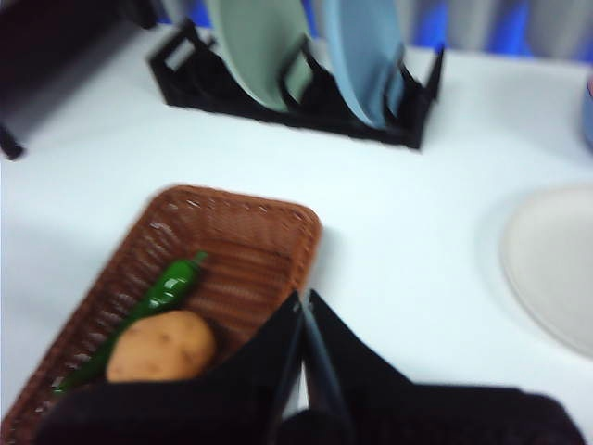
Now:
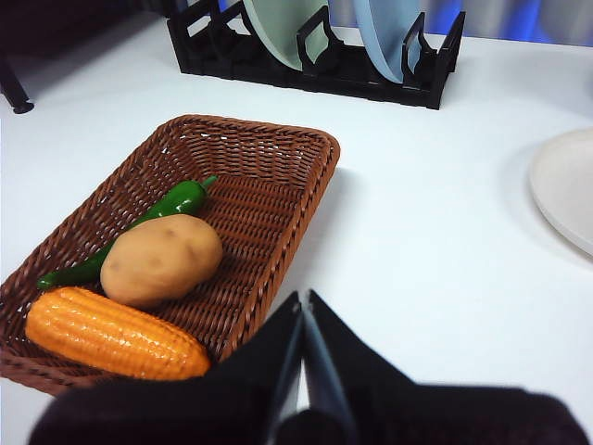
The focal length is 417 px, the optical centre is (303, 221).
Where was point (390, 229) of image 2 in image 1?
[370, 295]
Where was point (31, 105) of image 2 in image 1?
[22, 149]
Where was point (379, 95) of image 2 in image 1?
[360, 132]
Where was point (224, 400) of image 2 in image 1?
on the gripper
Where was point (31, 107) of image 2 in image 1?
[23, 151]
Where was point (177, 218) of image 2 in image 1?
[170, 318]
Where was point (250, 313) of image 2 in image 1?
hidden
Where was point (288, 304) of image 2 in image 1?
on the gripper
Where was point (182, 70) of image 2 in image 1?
[167, 103]
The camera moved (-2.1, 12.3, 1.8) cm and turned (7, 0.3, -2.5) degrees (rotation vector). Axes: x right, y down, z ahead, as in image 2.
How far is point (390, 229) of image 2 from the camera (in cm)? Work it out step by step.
In image 1: (370, 295)
Lens distortion: small
Without the rotation = (370, 295) rotated by (-7, -0.3, 2.5) degrees = (365, 352)
Parallax in y = 352 - 229 = 123 px
Pixels from centre = 352 - 221 = 131 px
Depth = (focal length * move down - pixels from centre * move ahead) / parallax = (417 * 12.3 - 131 * 1.8) / 123 = (5129.1 - 235.8) / 123 = 4893.3 / 123 = 39.8 cm
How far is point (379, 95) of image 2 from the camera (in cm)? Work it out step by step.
In image 1: (360, 132)
Lens distortion: small
Without the rotation = (360, 132) rotated by (-7, -0.3, 2.5) degrees = (359, 187)
Parallax in y = 187 - 95 = 92 px
Pixels from centre = 187 - 221 = -34 px
Depth = (focal length * move down - pixels from centre * move ahead) / parallax = (417 * 12.3 - (-34) * 1.8) / 92 = (5129.1 - (-61.2)) / 92 = 5190.3 / 92 = 56.4 cm
